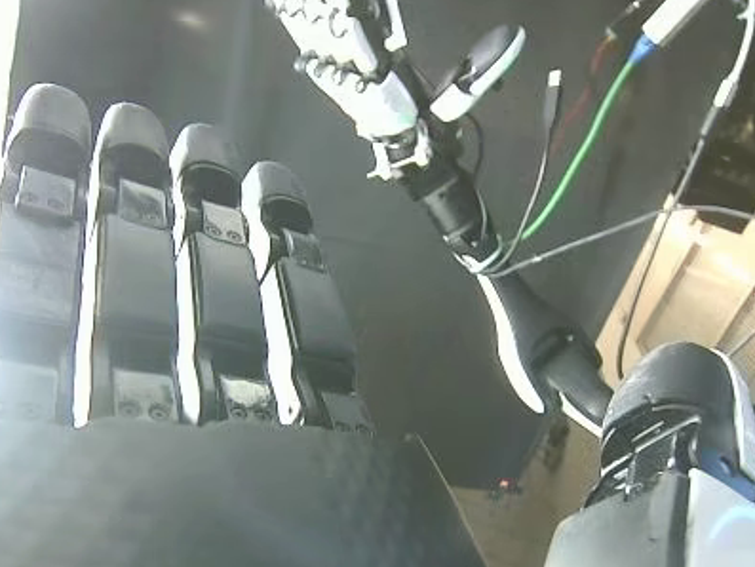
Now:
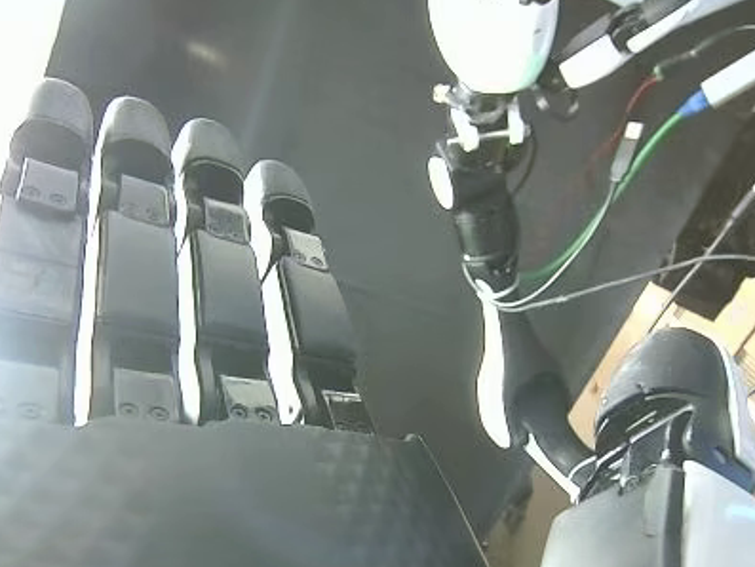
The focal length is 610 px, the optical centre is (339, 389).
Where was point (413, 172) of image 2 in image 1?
hidden
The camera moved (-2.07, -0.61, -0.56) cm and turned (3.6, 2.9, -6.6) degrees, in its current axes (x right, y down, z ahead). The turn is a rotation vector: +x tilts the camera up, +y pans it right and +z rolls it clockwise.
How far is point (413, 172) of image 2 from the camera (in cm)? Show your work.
Match in image 1: hidden, so can't triangulate
Depth: about 84.6 cm
